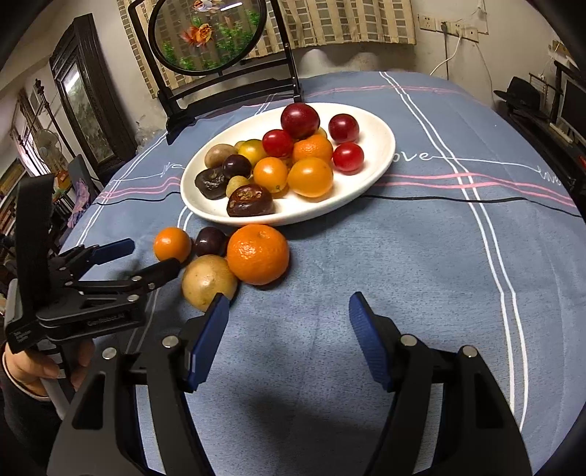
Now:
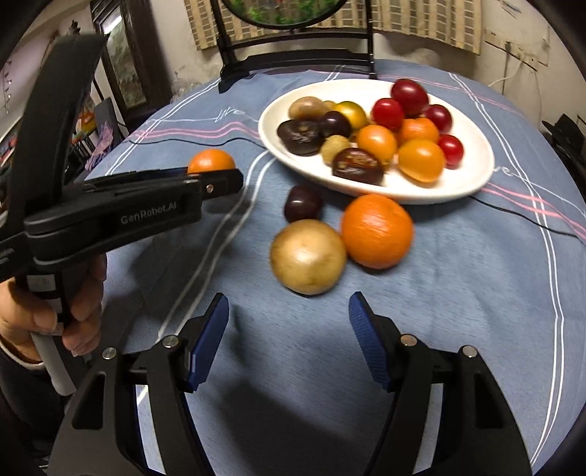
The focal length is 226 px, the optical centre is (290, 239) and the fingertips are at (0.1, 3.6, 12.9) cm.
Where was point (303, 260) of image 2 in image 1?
[196, 287]
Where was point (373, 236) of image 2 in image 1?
[239, 261]
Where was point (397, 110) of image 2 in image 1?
[282, 138]
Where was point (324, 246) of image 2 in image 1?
[210, 275]
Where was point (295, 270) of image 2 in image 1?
[193, 294]
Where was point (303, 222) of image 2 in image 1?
[199, 258]
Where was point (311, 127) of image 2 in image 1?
[219, 173]
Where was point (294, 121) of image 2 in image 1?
[208, 170]
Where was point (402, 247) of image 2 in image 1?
[268, 264]
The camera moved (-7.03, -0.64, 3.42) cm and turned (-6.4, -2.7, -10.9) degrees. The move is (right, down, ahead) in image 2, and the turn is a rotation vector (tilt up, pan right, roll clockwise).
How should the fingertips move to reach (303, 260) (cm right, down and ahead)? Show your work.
Same point in image 1: (196, 287)
Lens distortion: too large to triangulate
Depth ≈ 11.8 cm
Right of the camera = (x − centre x) × depth / focal length = (303 − 290) × 11.8 / 226 = 0.7 cm
Down from the camera = (y − centre y) × depth / focal length = (260 − 239) × 11.8 / 226 = 1.1 cm
From the fingertips = (right, down, depth) − fingertips = (0.7, 1.1, 11.8) − (0.1, 3.6, 12.9) = (0.6, -2.5, -1.1) cm
Between the fingers? no
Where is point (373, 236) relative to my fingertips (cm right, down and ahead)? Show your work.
Same point in image 1: (239, 261)
Lens distortion: small
Corrected for the turn = (239, 261) rotated by (6.4, 2.7, 10.9) degrees = (249, 227)
Disparity in x = 249 − 373 = -124 px
Pixels from centre = 249 − 290 = -41 px
Depth = (focal length × move right − pixels from centre × move ahead) / disparity = (226 × (-7.03) − (-41) × 3.42) / (-124) = (-1588.78 − (-140.22)) / (-124) = -1448.56 / (-124) = 11.7 cm
Right of the camera ≈ 4.5 cm
Down from the camera ≈ -0.1 cm
From the fingertips = (right, down, depth) − fingertips = (4.5, -0.1, 11.7) − (0.1, 3.6, 12.9) = (4.4, -3.7, -1.2) cm
Between the fingers? no
